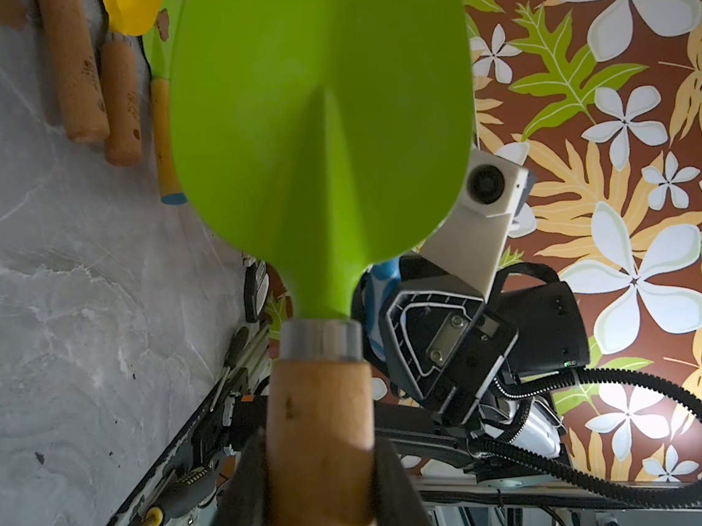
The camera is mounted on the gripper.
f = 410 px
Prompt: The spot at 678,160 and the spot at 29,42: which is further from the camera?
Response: the spot at 678,160

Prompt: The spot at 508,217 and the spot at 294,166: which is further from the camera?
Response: the spot at 508,217

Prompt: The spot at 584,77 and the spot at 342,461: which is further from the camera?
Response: the spot at 584,77

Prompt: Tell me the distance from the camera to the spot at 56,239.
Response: roughly 9.0 inches

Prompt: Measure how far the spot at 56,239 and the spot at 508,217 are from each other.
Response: roughly 10.4 inches

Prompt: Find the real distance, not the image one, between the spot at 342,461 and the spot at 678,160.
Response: roughly 37.8 inches

